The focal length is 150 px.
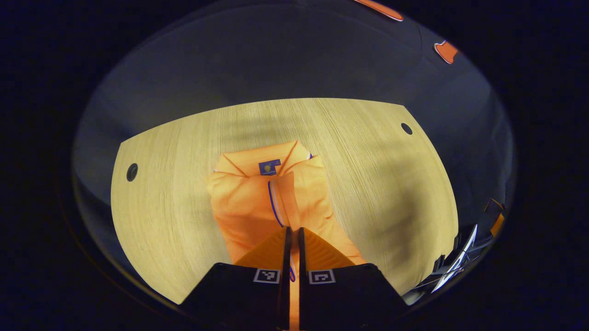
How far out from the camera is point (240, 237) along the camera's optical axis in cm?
19.7

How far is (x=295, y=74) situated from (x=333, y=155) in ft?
0.779

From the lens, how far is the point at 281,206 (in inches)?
6.14

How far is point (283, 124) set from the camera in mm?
331

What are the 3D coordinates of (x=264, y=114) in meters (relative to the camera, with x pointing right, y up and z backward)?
(-0.077, 0.157, -0.341)

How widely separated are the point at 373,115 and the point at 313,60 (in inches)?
10.21

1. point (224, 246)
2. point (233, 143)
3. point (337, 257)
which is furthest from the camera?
point (233, 143)

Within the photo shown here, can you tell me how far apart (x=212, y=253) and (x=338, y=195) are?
0.864 ft

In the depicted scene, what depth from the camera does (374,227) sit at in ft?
0.786

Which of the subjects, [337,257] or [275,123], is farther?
[275,123]

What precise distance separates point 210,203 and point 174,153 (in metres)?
0.181

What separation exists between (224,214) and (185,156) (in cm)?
18.6

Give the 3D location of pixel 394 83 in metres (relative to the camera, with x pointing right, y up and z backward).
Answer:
(0.327, 0.318, -0.318)

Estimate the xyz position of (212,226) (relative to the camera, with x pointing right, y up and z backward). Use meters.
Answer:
(-0.143, -0.114, -0.209)

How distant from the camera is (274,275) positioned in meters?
0.065

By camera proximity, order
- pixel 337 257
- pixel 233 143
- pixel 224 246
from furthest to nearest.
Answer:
pixel 233 143, pixel 224 246, pixel 337 257

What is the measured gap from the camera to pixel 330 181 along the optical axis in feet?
0.896

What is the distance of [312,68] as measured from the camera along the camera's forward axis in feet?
0.879

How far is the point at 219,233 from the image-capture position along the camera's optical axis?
20.6 centimetres

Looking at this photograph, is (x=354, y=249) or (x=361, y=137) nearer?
(x=354, y=249)

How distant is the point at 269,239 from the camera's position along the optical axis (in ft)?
0.400

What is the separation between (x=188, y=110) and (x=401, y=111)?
727mm
